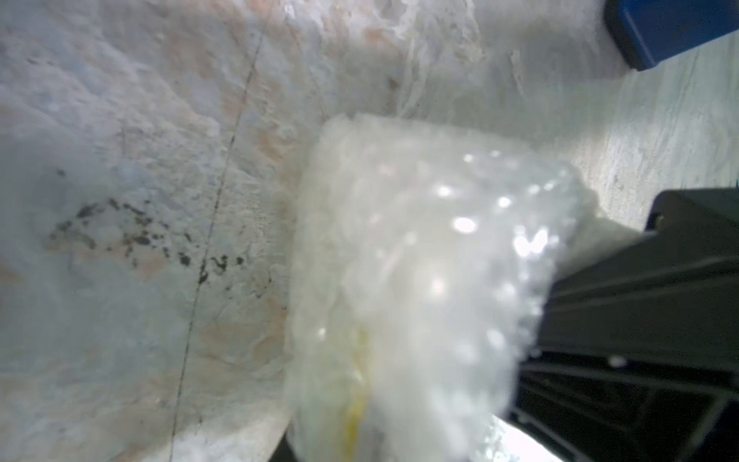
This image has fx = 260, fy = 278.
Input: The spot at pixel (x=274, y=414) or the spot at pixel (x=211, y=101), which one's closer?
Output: spot at pixel (x=211, y=101)
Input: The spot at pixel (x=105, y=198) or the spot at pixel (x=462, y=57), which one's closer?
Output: spot at pixel (x=105, y=198)
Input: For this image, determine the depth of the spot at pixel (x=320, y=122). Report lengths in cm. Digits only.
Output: 9.6
